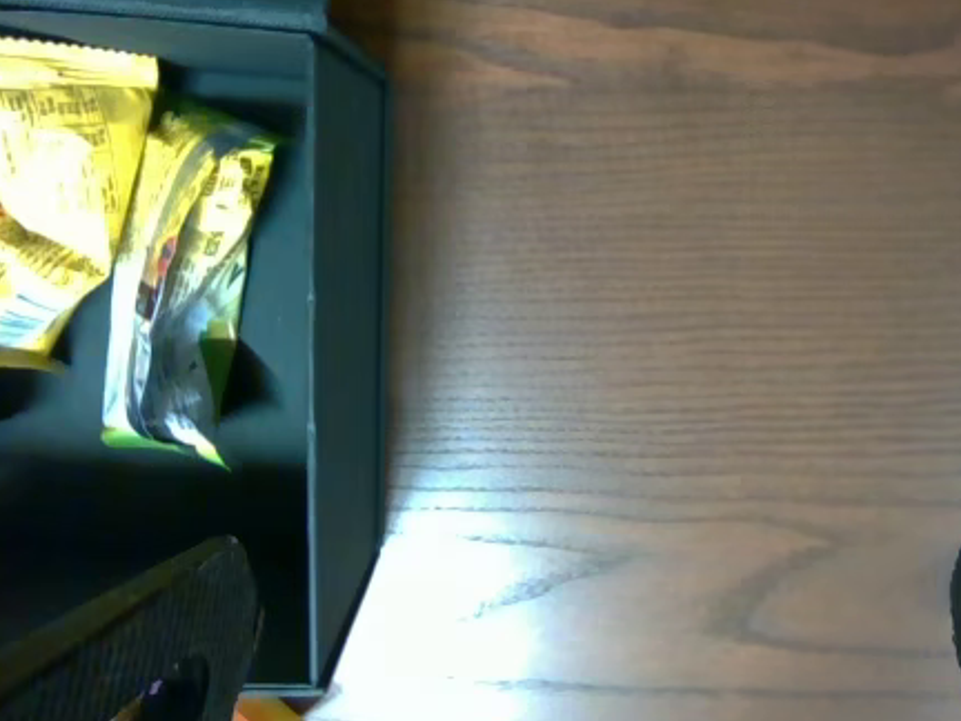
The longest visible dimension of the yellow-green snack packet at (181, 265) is 11 cm.
